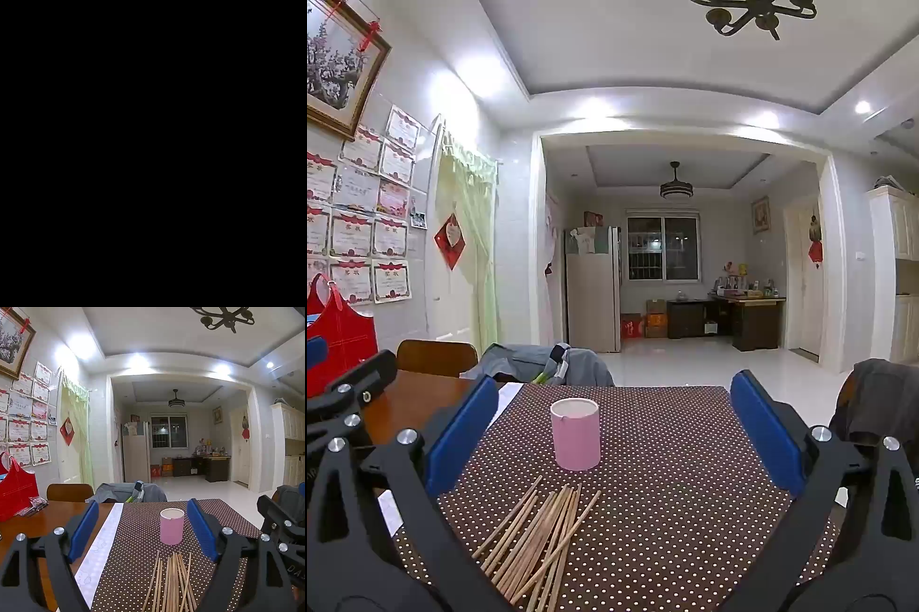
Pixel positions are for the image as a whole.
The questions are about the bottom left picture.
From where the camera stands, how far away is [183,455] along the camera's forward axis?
4.629 m

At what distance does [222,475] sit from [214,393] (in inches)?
87.72

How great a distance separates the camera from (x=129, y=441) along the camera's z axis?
3555 millimetres

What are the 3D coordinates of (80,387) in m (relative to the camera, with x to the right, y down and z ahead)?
(-1.015, -1.065, 1.708)

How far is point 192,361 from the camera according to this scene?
1957mm

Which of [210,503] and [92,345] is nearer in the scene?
[210,503]

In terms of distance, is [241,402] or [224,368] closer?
[224,368]

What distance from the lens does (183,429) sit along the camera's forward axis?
4.558 metres

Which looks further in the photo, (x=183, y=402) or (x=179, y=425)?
(x=179, y=425)

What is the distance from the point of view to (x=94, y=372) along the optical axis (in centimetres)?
197.9

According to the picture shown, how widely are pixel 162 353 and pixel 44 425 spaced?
1.889m

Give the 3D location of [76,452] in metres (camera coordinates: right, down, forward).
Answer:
(-1.115, -0.101, 1.904)

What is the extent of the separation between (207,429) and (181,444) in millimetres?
1073

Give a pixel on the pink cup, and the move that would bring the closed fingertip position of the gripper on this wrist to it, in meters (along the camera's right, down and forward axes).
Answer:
(171,526), offset (0.071, 0.167, 0.277)

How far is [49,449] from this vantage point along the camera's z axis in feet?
3.692

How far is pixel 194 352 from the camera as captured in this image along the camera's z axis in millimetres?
1747

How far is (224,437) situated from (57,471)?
4.019m

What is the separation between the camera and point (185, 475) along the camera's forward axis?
14.724 ft
